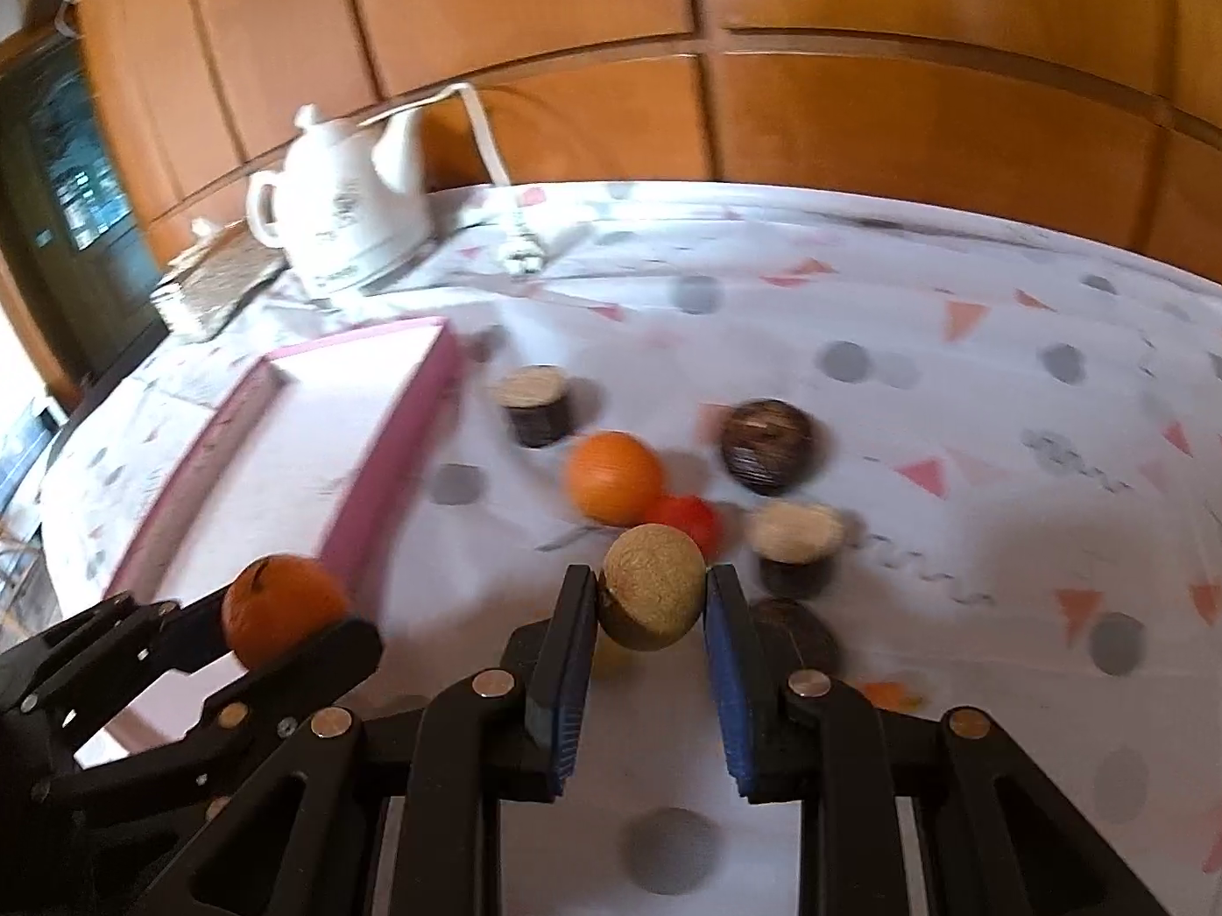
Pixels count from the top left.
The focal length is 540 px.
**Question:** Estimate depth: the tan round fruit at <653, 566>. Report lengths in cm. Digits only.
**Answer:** 11.5

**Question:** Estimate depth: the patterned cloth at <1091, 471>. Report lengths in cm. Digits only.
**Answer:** 20.4

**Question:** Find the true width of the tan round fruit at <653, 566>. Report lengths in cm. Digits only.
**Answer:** 2.3

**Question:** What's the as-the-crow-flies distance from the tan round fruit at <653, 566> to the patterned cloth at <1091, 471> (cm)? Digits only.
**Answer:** 23.9

